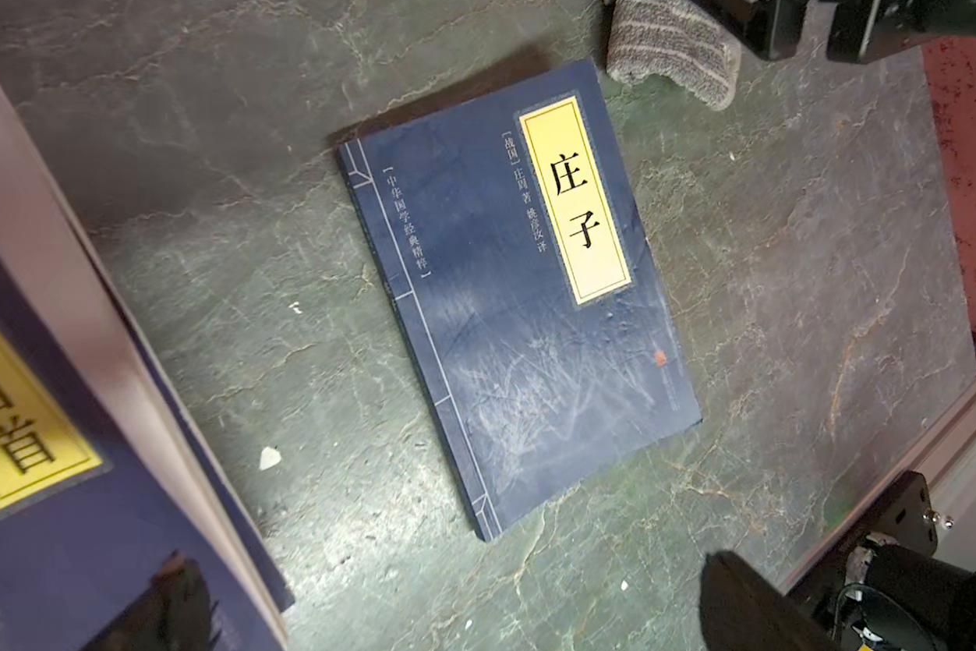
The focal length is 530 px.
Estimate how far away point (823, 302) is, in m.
0.390
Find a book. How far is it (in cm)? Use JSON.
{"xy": [489, 188], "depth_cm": 25.5}
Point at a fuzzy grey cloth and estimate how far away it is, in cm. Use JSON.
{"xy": [666, 39], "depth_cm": 27.9}
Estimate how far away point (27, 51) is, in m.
0.185
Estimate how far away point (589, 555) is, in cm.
29.2
